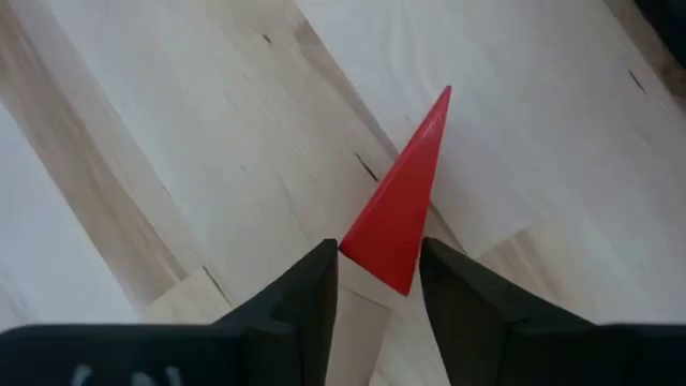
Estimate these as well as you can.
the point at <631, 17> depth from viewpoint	0.115 m.
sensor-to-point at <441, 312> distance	0.088 m.
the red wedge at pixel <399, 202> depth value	0.097 m.
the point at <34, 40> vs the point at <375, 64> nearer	The point at <375, 64>.
